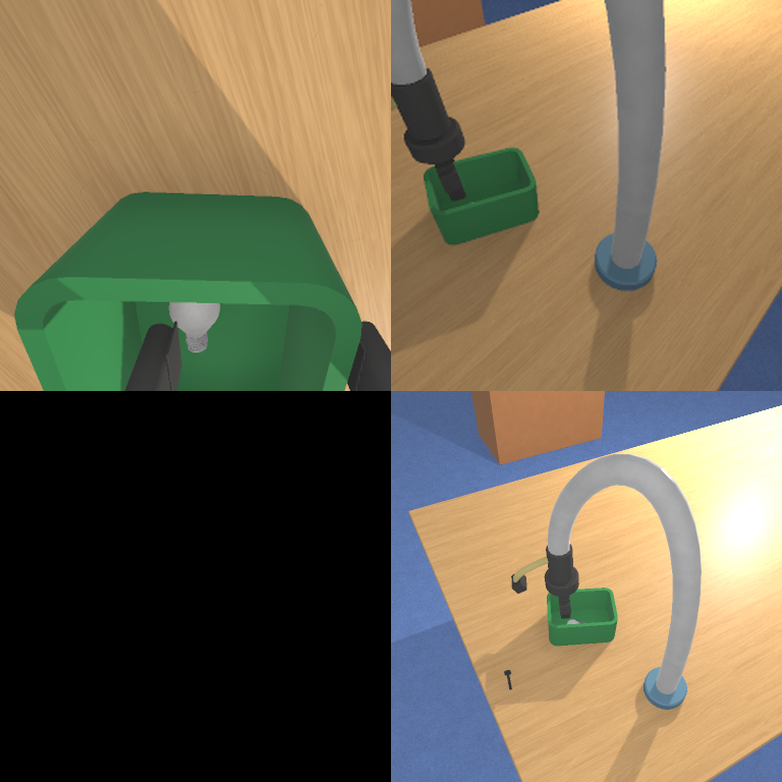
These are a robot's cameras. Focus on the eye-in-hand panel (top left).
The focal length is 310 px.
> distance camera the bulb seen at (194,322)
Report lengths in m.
0.140 metres
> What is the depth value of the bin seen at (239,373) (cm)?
18.2 centimetres
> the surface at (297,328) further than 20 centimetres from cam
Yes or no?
No
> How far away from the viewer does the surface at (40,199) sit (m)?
0.164 metres
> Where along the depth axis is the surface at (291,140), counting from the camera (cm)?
13.7 centimetres
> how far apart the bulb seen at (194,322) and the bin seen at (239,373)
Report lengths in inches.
3.0 inches
